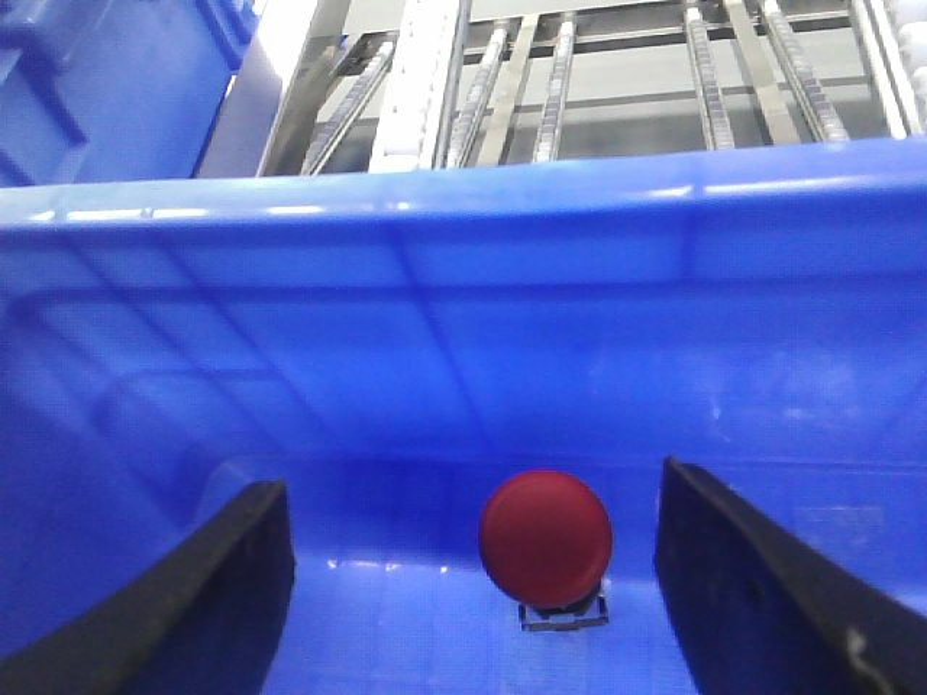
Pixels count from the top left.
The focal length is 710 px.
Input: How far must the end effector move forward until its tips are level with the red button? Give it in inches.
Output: 2.8
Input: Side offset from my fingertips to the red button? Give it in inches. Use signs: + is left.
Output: -0.9
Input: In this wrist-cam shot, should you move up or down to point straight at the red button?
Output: down
